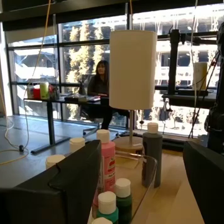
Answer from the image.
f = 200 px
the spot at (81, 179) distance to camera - 0.07m
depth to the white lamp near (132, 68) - 0.63m
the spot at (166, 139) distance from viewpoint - 0.81m
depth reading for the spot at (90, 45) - 3.71m
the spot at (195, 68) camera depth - 1.48m
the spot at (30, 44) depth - 4.28m
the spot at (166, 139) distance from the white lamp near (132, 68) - 0.35m
